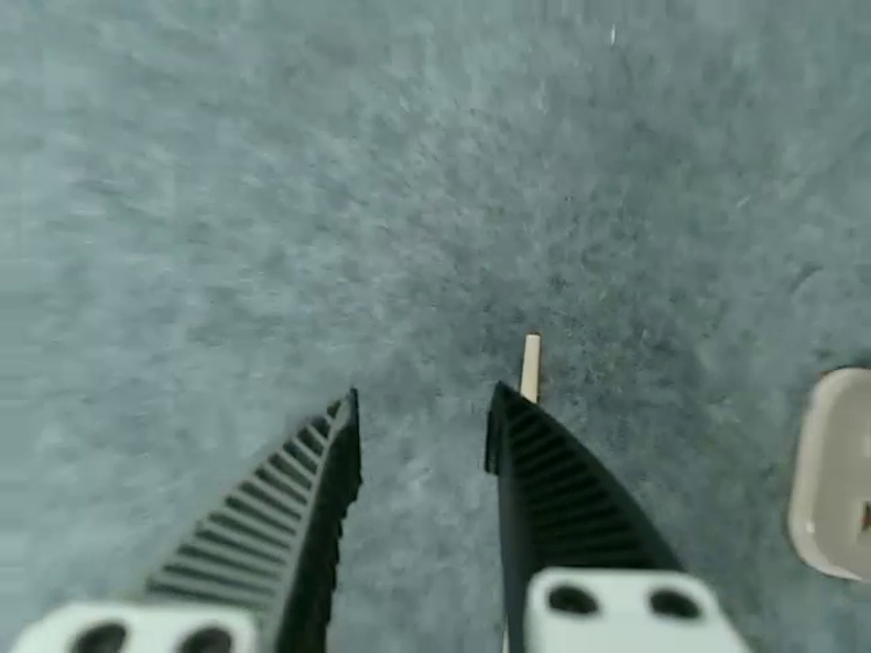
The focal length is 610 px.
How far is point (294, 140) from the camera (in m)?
0.206
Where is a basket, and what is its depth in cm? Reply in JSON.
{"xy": [833, 476], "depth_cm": 19.8}
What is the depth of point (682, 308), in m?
0.210
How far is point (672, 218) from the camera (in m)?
0.213
